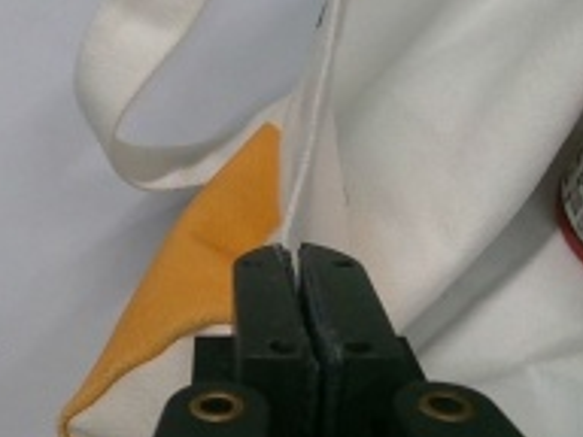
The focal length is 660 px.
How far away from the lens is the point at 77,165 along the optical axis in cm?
24.4

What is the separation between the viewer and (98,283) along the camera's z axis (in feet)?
0.709

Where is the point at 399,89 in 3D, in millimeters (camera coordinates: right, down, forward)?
(30, -37, 197)

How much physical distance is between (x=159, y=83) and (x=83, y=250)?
0.260ft

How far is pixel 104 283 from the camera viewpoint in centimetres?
21.6

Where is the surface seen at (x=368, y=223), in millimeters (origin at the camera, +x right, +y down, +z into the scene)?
(20, 1, 178)

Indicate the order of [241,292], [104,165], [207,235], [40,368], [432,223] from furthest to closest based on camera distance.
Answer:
[104,165] > [40,368] > [432,223] > [207,235] > [241,292]

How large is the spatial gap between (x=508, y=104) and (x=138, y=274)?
0.406 feet

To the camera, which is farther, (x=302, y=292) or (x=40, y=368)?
(x=40, y=368)

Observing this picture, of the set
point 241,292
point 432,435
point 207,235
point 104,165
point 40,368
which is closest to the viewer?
point 432,435

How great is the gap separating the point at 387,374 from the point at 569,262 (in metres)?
0.152

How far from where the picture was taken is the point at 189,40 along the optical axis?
10.92 inches

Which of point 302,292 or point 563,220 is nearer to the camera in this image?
point 302,292

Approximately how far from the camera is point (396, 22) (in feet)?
0.708

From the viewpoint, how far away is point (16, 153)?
0.247m

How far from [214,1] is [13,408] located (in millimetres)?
188

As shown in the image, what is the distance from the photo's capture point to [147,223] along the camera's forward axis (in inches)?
9.00

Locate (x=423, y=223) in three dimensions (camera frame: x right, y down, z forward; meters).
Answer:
(0.033, 0.001, 0.174)

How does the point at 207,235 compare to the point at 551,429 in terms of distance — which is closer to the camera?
the point at 207,235

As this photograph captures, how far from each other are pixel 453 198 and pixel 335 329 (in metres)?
0.097

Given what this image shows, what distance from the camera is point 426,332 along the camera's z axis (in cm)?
20.2

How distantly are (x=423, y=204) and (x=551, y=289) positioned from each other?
0.060 m

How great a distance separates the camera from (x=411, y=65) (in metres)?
0.202
